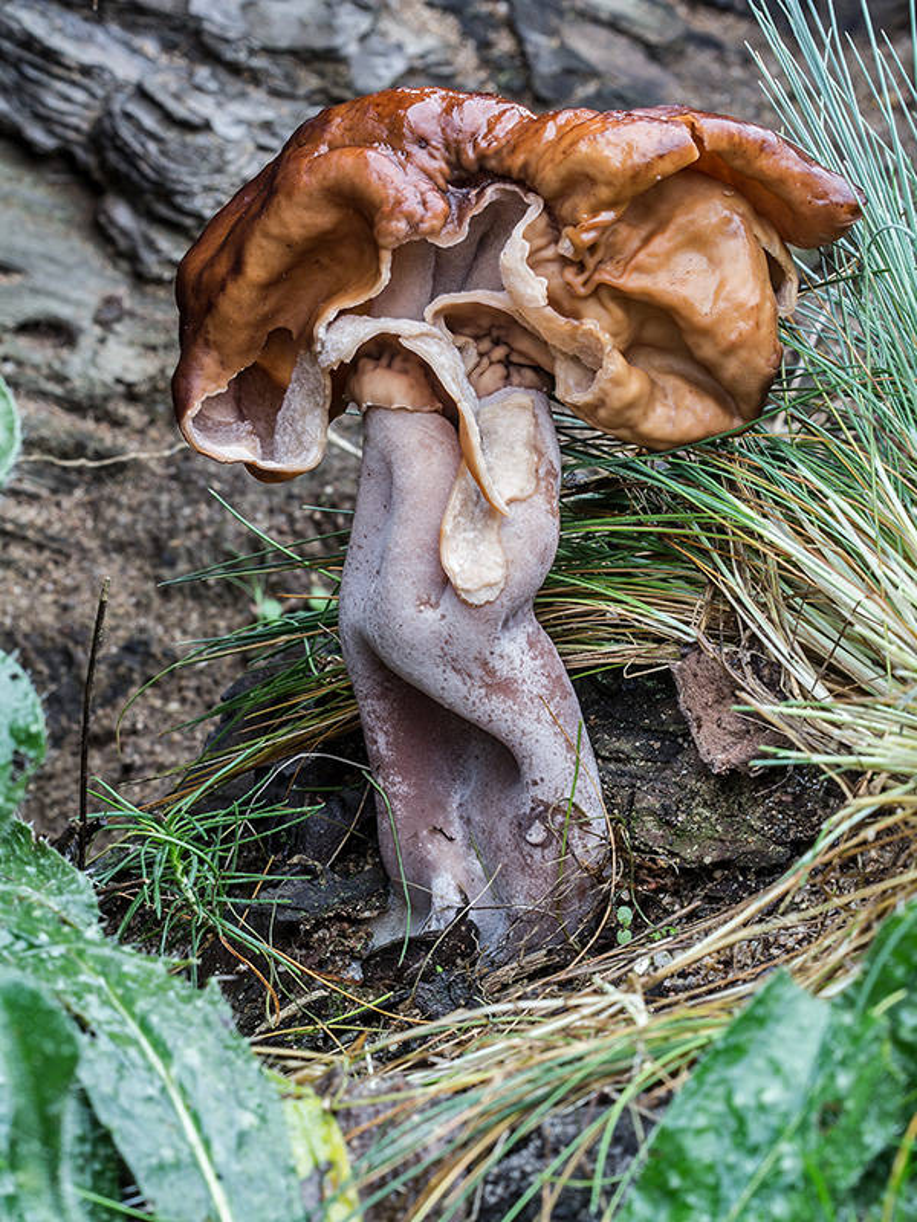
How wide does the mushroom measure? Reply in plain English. 83 millimetres wide.
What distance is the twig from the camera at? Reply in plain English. That's 262 millimetres.
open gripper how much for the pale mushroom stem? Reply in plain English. About 31 millimetres.
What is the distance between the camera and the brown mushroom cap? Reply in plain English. I'd estimate 249 millimetres.
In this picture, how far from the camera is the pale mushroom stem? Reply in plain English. It's about 260 millimetres away.
